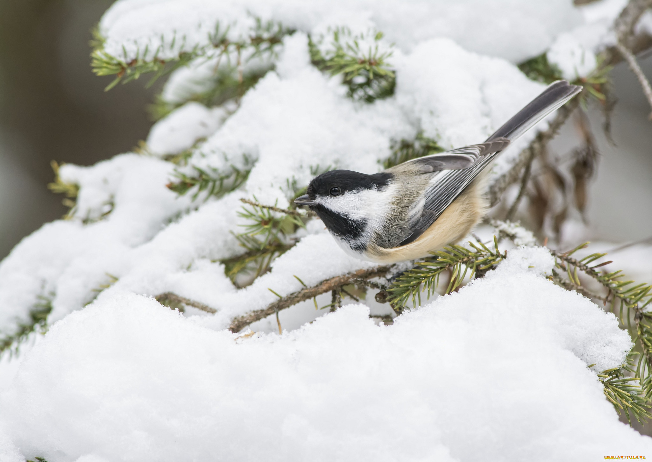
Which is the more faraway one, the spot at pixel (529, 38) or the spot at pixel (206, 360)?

The spot at pixel (529, 38)

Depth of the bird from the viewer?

231 mm

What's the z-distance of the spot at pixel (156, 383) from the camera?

154 mm

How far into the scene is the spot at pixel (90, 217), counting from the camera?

260 mm

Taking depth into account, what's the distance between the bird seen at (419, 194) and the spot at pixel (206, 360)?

119 mm

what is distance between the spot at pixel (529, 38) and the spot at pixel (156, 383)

226 mm

